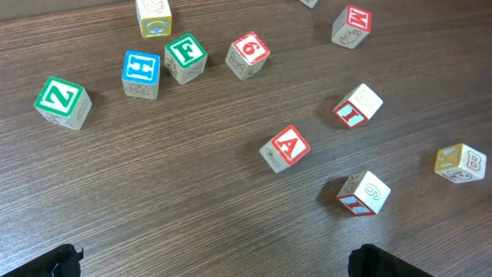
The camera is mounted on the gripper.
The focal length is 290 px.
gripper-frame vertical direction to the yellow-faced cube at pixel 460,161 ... Down
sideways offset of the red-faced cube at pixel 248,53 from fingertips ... Right by 26 millimetres
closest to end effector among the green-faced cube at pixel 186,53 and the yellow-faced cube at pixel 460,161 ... The green-faced cube
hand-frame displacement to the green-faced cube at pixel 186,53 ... Left by 31 millimetres; up by 44 millimetres; forward by 202 millimetres
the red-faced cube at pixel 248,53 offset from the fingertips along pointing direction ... 218 millimetres
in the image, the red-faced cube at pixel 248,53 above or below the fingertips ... Above
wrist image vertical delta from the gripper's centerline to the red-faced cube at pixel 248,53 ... Up by 43 millimetres
